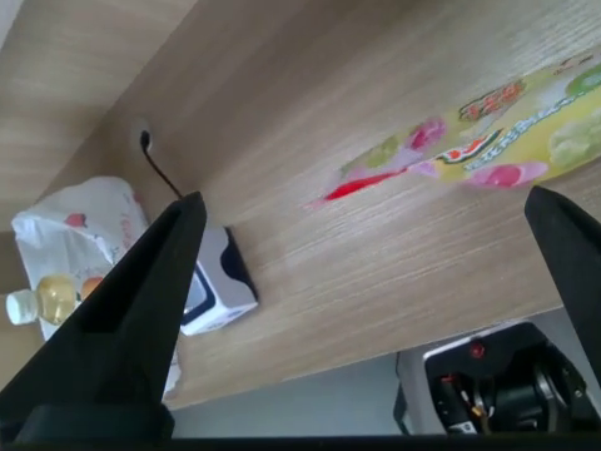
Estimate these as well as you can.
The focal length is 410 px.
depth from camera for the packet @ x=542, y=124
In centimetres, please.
22

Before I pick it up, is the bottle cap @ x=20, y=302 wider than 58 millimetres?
no

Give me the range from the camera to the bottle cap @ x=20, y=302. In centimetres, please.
48

